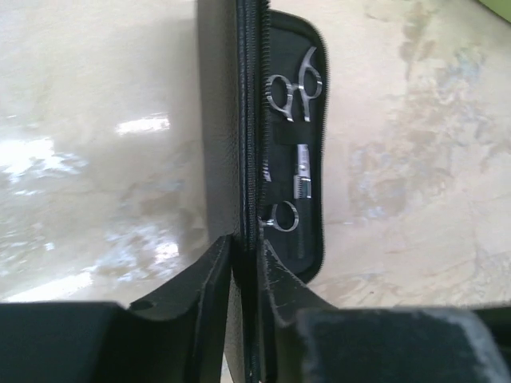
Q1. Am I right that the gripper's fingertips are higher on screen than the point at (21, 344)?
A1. Yes.

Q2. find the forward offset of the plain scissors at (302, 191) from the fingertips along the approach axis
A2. Around 10.2 centimetres.

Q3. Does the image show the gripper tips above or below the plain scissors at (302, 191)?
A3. Below.

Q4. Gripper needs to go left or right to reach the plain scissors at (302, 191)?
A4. Right.

